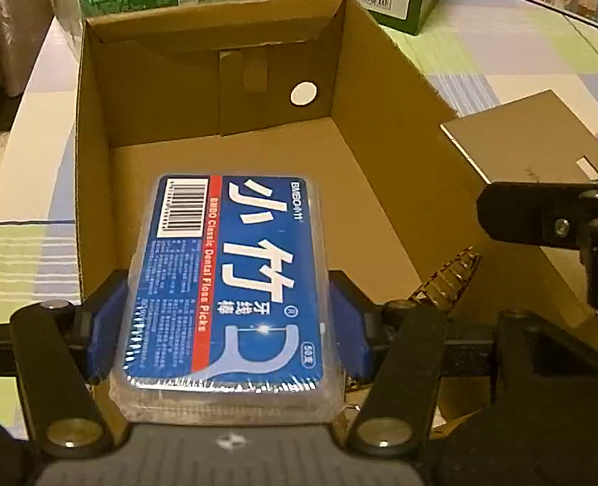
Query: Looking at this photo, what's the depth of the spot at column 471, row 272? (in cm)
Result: Around 29.9 cm.
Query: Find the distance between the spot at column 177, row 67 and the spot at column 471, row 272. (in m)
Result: Around 0.266 m.
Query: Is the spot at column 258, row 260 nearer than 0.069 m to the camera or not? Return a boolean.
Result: False
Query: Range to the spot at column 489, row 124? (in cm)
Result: Around 18.9 cm.
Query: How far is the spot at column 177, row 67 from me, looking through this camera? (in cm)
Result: Around 39.1 cm.
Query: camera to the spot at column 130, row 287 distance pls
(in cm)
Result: Around 13.3 cm.
